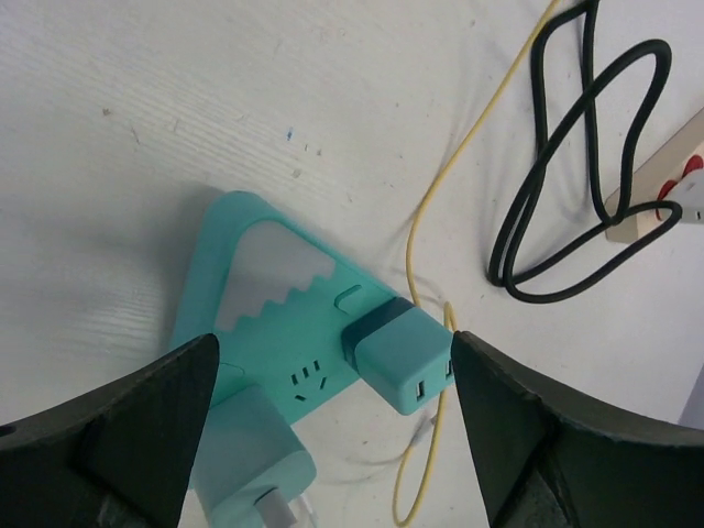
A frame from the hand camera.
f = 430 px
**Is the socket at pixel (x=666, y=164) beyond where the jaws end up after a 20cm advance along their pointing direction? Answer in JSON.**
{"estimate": true}

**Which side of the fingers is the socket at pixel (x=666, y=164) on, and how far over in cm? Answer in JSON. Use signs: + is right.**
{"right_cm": 29.2}

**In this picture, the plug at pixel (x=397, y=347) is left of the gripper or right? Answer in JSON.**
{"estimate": "right"}

